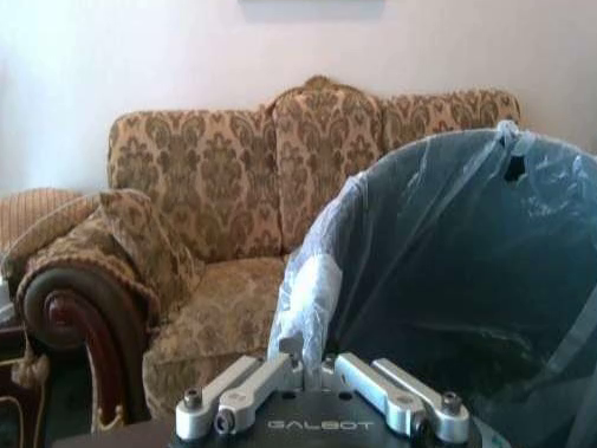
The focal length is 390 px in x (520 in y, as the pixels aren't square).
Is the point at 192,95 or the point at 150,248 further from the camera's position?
the point at 192,95

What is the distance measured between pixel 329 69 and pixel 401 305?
1.907m

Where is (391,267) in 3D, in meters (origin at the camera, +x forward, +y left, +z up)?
(0.285, -0.068, -0.024)

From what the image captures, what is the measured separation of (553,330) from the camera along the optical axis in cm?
29.3

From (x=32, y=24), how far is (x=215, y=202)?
108.1cm

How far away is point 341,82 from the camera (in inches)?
82.63

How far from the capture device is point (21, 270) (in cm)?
128.9

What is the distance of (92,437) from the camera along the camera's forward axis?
2.429 ft

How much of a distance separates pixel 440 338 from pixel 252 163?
151.1cm

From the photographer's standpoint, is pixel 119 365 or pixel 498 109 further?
pixel 498 109

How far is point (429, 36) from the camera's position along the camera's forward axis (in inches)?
85.21

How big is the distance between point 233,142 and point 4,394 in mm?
1088

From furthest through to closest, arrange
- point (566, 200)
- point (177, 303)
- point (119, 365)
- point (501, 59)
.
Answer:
point (501, 59) → point (177, 303) → point (119, 365) → point (566, 200)

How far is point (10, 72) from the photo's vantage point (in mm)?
1758

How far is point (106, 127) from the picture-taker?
1.866 meters

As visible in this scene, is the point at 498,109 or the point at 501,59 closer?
the point at 498,109

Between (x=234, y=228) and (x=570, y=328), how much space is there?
1519mm

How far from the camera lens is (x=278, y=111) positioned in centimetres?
182.6

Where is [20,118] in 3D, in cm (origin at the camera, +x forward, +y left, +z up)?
(179.2, 133.6, 37.9)

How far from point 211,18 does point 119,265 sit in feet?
3.737

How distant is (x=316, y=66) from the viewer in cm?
206.3

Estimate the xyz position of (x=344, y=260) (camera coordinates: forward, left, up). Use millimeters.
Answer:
(263, -31, -18)

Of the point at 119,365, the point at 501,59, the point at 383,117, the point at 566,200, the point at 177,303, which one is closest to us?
the point at 566,200
